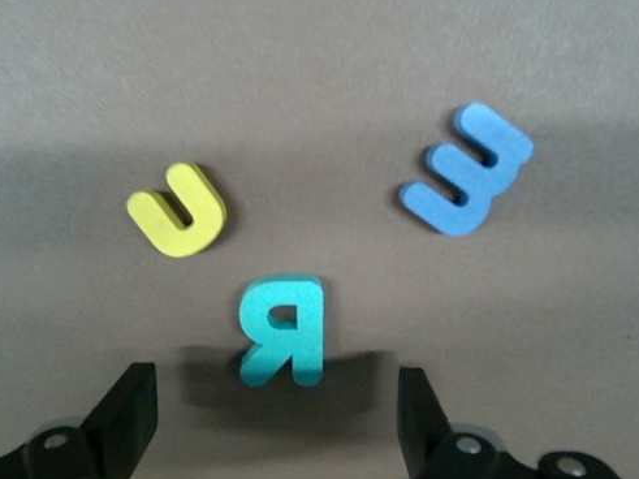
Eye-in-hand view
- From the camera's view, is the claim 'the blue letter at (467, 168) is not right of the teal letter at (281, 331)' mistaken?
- yes
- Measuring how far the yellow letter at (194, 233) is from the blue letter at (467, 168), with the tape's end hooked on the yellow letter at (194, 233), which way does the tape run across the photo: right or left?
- right
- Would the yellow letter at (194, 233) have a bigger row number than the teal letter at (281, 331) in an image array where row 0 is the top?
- no
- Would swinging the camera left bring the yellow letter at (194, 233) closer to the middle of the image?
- yes
